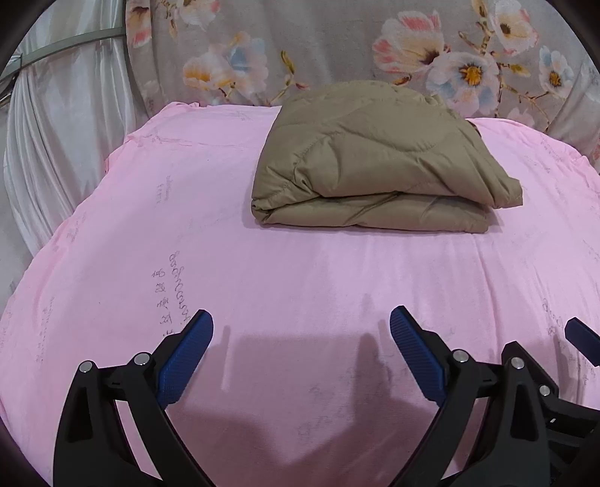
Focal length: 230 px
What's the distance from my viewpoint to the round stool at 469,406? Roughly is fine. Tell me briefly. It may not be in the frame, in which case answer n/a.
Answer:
n/a
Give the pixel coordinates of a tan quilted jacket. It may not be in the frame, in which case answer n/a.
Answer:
379,157
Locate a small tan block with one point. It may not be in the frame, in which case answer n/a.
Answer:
n/a
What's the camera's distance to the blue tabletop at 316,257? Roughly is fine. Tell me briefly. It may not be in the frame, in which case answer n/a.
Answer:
n/a
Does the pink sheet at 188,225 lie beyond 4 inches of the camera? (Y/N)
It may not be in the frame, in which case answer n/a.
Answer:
Y
